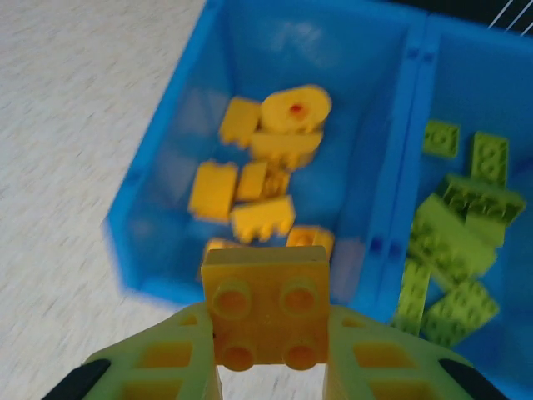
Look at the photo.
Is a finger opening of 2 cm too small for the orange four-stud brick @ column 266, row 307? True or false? True.
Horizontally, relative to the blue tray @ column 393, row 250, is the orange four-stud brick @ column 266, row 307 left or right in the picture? left
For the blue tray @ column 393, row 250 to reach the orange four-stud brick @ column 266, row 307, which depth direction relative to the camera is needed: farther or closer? closer
